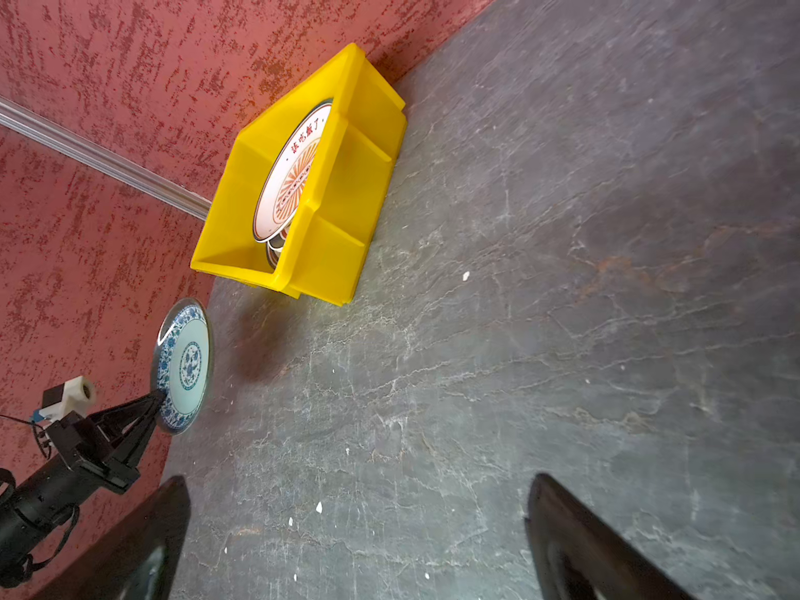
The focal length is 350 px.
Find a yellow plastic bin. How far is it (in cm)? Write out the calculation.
Pixel: (319, 269)
Edge pixels: (269, 287), (346, 46)
Apparent size = sqrt((346 - 269)^2 + (287 - 46)^2) = 253 px
Physical size ≈ 24.2 cm
Depth = focal length * physical size / apparent size = 350 * 24.2 / 253 = 33.5 cm
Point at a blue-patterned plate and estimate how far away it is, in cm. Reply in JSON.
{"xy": [181, 357], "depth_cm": 43.9}
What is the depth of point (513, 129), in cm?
28.8
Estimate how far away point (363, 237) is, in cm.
38.1
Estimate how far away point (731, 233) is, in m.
0.17
